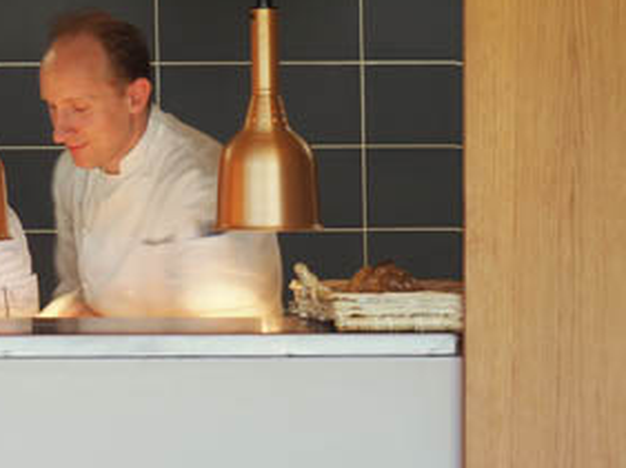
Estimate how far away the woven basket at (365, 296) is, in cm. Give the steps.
Edge pixels: (290, 294), (463, 301)
Actual size ≈ 28.0 cm
Apparent size = sqrt((463 - 290)^2 + (301 - 294)^2) = 173 px
Focal length ≈ 3330 px
Depth = focal length * actual size / apparent size = 3330 * 28.0 / 173 = 539.0 cm
